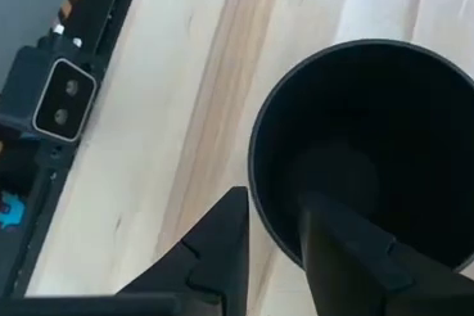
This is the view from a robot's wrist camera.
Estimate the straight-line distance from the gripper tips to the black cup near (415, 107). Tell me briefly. The gap between the jaw tips and the black cup near (415, 107) is about 79 mm.
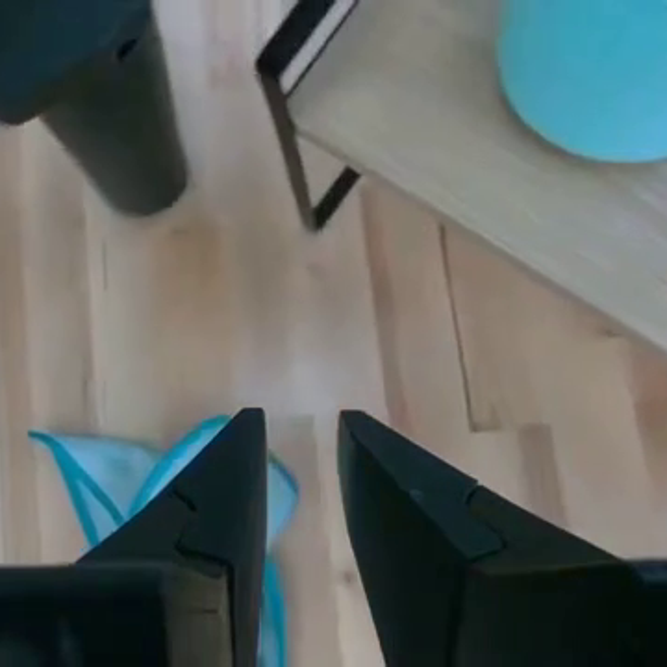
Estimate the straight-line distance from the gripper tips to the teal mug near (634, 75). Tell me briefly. The gap between the jaw tips and the teal mug near (634, 75) is about 126 mm.
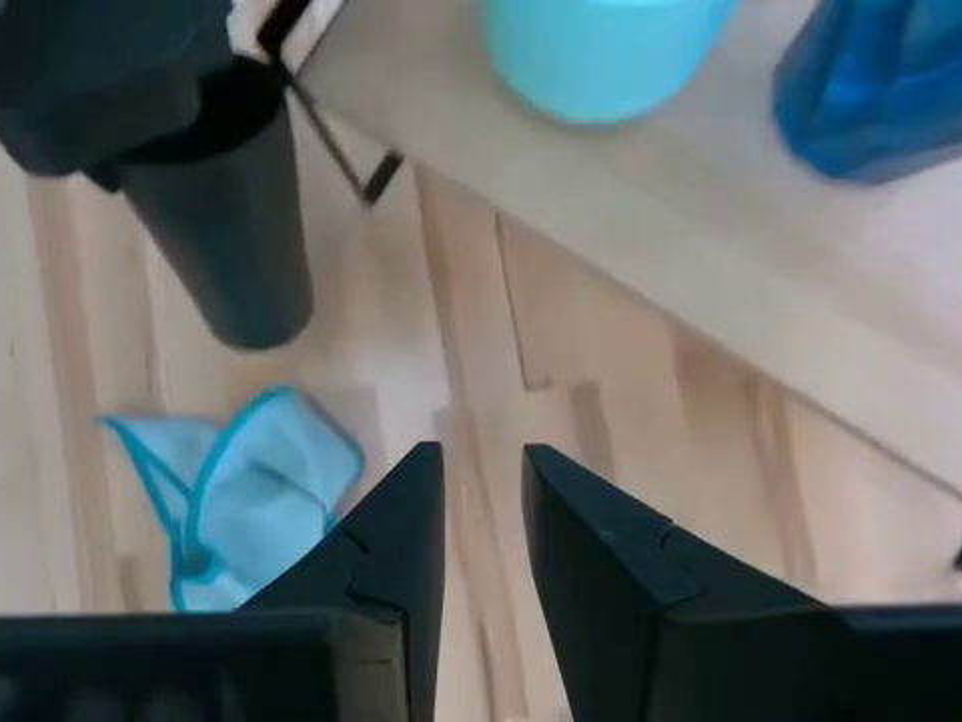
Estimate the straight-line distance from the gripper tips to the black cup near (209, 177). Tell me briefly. The gap between the jaw tips and the black cup near (209, 177) is about 187 mm.
